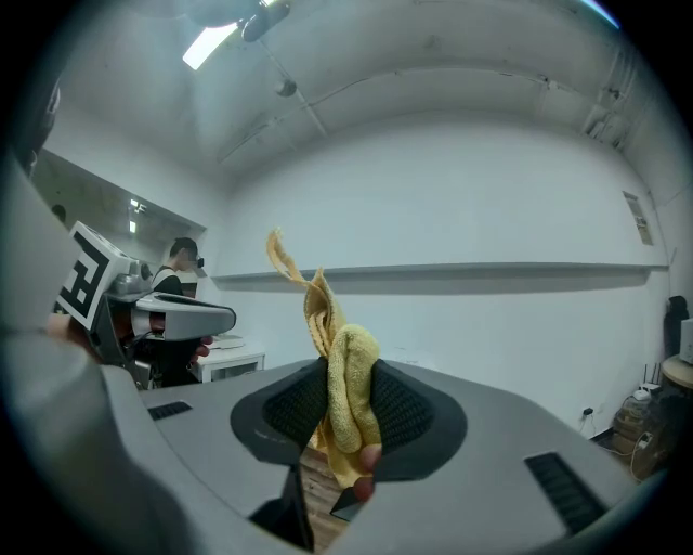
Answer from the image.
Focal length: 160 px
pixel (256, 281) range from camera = 1.56 metres
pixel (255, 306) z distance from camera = 1.49 metres
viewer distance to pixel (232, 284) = 1.72 metres
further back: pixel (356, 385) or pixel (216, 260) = pixel (216, 260)
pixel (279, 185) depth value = 1.56 metres
